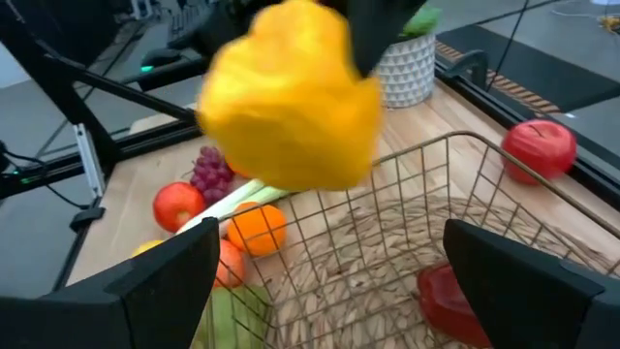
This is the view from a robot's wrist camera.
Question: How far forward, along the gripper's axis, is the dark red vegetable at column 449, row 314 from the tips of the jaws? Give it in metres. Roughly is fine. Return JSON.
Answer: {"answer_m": 0.11}

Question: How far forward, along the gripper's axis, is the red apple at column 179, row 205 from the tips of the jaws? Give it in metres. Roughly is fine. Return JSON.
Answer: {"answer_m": 0.30}

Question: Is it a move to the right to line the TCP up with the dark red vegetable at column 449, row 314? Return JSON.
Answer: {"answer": true}

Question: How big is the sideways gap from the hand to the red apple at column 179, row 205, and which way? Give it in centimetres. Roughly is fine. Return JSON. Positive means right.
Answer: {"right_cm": -19}

